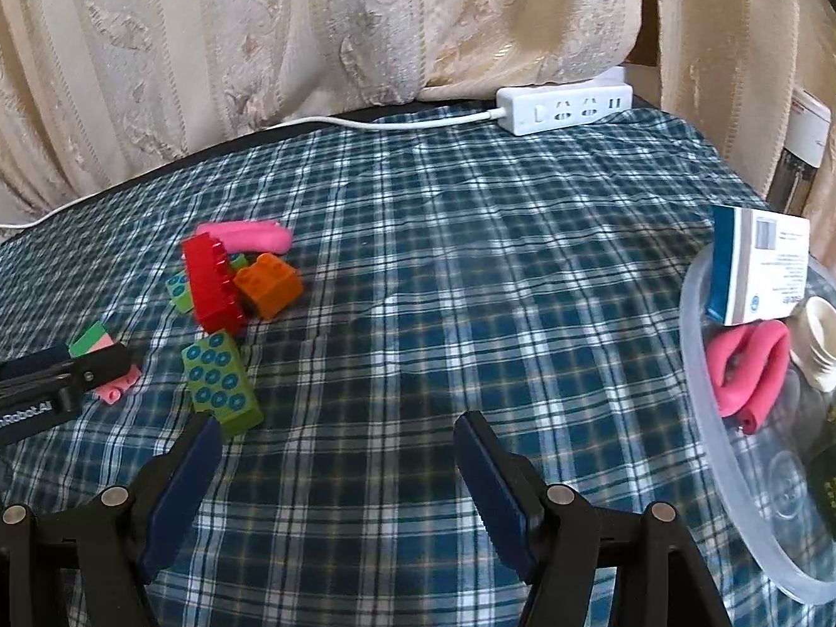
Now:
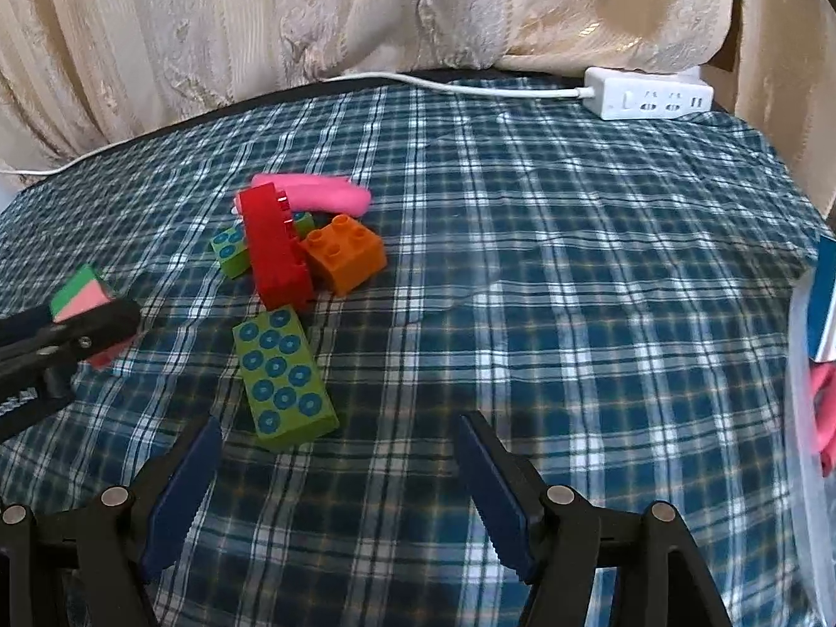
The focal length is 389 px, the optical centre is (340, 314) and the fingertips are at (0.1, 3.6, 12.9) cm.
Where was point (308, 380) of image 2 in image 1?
[236, 384]
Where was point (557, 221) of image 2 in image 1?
[455, 236]
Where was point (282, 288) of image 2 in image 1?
[217, 316]
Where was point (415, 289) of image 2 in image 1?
[325, 308]
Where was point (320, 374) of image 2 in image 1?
[248, 380]
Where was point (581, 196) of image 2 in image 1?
[481, 211]
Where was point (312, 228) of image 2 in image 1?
[242, 266]
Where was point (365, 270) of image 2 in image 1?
[285, 297]
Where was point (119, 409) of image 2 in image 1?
[95, 422]
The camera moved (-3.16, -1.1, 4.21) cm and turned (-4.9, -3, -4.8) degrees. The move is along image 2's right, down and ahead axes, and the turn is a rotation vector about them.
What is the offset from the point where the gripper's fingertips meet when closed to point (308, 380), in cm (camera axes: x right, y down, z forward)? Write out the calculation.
In image 1: (236, 384)
Lens distortion: too large to triangulate
Depth by eye ~ 14.9 cm
Right of the camera = (x - centre x) * depth / focal length = (308 - 340) * 14.9 / 389 = -1.2 cm
Down from the camera = (y - centre y) * depth / focal length = (380 - 314) * 14.9 / 389 = 2.5 cm
Offset = (right, down, depth) - fingertips = (-1.2, 2.5, 14.9) - (0.1, 3.6, 12.9) = (-1.3, -1.1, 2.0) cm
Is that point where the fingertips would close? no
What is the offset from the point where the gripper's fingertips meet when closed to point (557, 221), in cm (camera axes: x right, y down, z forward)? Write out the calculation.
In image 1: (455, 236)
Lens distortion: too large to triangulate
Depth by eye ~ 19.2 cm
Right of the camera ~ 12.4 cm
Down from the camera ~ -5.3 cm
Offset = (right, down, depth) - fingertips = (12.4, -5.3, 19.2) - (0.1, 3.6, 12.9) = (12.3, -8.9, 6.3) cm
Is that point where the fingertips would close? no
